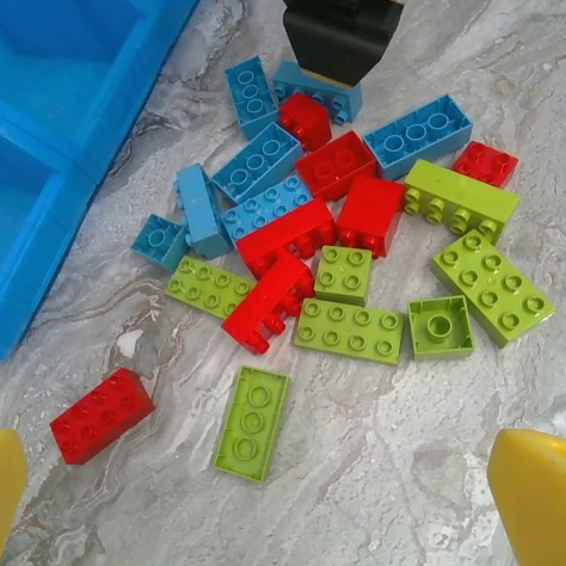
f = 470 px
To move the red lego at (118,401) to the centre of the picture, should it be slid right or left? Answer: right
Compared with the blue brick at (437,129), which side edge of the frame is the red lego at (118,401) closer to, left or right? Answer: left
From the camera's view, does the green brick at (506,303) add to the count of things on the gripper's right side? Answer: yes
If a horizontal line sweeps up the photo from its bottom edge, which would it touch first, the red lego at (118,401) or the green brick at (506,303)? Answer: the red lego
